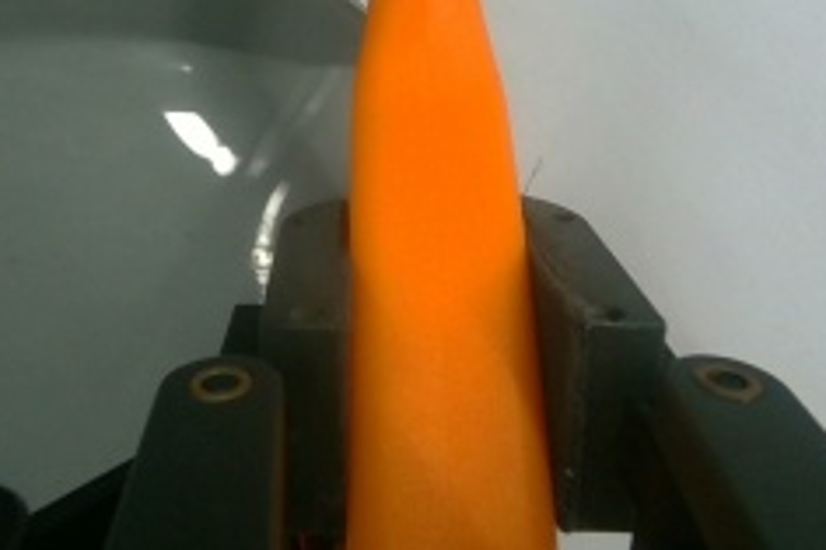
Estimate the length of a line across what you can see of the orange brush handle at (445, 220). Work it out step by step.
Physical size ~ 2.1 cm
Edges: (351, 220), (519, 220)
Size in the image = 519 - 351 = 168 px
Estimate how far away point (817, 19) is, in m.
0.207
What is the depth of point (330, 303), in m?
0.081
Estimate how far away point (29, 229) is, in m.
0.166
